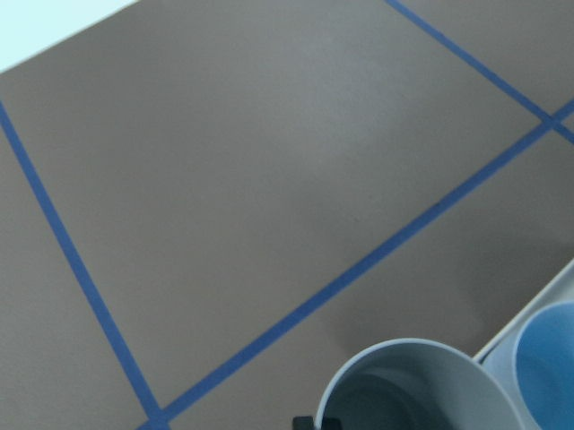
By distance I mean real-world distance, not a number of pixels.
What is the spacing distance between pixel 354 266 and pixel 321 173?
9.9cm

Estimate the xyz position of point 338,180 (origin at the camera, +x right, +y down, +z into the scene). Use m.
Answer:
(0.049, -0.035, 0.396)

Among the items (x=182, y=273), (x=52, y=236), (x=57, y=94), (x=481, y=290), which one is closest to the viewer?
(x=481, y=290)

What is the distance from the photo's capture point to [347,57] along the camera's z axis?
468 millimetres

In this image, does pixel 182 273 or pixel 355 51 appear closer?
pixel 182 273

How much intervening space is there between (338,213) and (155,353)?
0.20 metres

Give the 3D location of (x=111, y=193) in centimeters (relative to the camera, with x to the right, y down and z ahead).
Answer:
(-17.4, -2.4, 41.3)

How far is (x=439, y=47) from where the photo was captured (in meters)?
0.46

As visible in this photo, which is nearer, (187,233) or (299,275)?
(299,275)

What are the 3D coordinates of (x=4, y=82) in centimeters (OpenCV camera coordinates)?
(-33.6, -16.0, 49.1)

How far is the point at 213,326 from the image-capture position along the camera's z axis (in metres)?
0.34

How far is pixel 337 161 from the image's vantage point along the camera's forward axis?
40.6 centimetres

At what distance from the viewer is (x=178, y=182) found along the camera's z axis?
41.2cm

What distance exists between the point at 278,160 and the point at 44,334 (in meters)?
0.26

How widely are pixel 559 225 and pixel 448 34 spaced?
9.73 inches

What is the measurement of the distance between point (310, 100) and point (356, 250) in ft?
0.58

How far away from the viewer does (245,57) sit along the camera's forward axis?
48.3 cm

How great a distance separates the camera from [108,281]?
0.37 metres

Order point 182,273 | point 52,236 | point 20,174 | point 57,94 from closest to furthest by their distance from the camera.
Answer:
point 182,273
point 52,236
point 20,174
point 57,94

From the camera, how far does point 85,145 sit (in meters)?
0.44

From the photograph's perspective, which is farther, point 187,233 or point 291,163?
point 291,163

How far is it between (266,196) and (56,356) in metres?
0.22

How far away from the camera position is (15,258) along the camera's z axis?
38.9 centimetres
